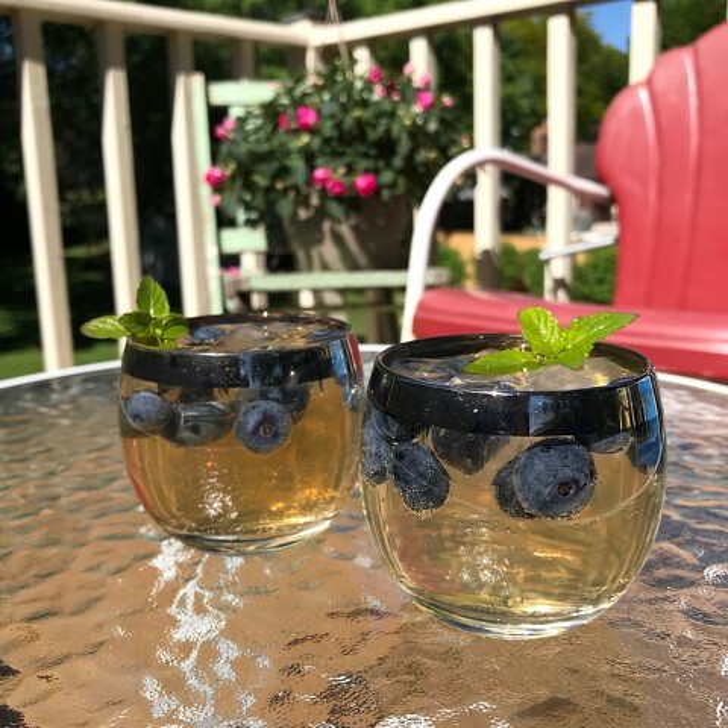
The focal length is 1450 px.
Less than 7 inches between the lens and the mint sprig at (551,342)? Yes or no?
No

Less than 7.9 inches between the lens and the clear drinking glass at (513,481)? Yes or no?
No

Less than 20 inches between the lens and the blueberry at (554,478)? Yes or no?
Yes

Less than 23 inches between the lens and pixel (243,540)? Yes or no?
Yes

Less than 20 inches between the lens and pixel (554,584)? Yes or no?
Yes

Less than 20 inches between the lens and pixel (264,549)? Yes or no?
Yes

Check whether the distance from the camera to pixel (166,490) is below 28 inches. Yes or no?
Yes

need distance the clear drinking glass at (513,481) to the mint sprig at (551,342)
~1.8 inches

